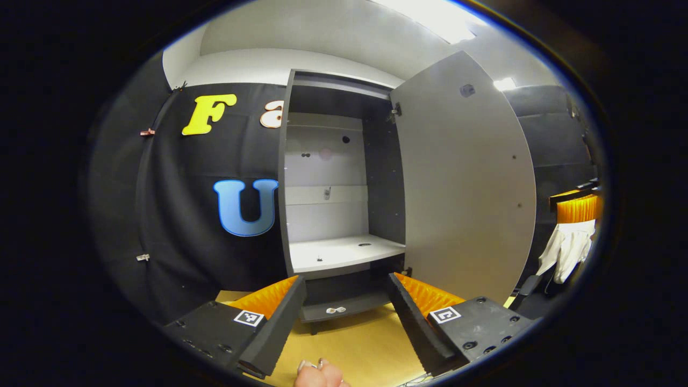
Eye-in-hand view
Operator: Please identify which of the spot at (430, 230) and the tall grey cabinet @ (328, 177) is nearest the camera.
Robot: the spot at (430, 230)
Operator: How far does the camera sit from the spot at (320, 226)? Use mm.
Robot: 648 mm
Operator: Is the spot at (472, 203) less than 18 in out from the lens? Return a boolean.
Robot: true
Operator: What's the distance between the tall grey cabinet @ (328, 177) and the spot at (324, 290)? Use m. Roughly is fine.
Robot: 0.49 m
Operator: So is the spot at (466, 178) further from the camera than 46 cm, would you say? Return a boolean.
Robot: false
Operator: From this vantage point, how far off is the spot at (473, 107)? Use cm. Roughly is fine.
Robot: 24 cm
